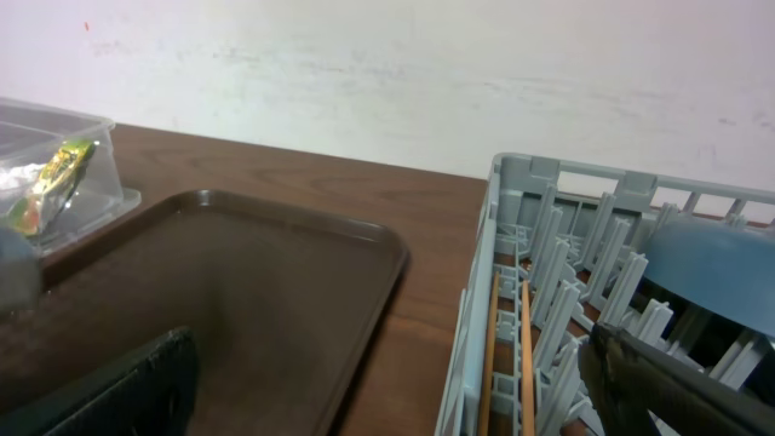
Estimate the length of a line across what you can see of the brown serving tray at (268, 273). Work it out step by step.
Real size ≈ 28.5 cm
Edges: (46, 294), (372, 332)
Size in pixels = √((372 - 46)² + (332 - 294)²) = 328 px
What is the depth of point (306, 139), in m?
0.646
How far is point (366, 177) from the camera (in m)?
0.585
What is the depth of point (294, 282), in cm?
37.0
